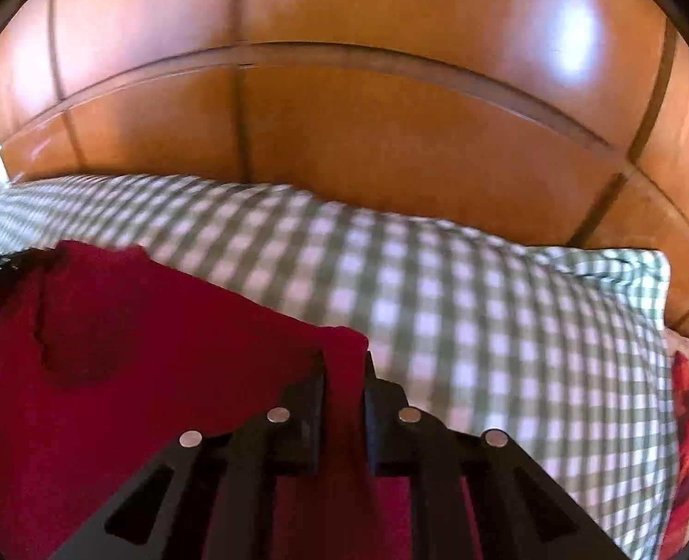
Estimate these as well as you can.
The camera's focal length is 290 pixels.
**camera to the bedcover at (480, 327) distance pls
[A] 6.7 in
[B] 10.7 in**
A

**what is distance of the spot at (507, 209) to the camera
[A] 6.0 in
[B] 10.5 in**
B

**Estimate how far the spot at (387, 416) lies from the bedcover at (480, 327) in the physical scene.
[A] 2.6 in
[B] 1.4 in
[C] 4.7 in**
C

**Does the spot at (318, 406) fall at a range of less than 5.3 in from the camera?
[A] No
[B] Yes**
B

**I'd like to know the distance between the spot at (507, 209) and the spot at (381, 271).
[A] 14.4 in
[B] 7.3 in
[C] 28.4 in**
B

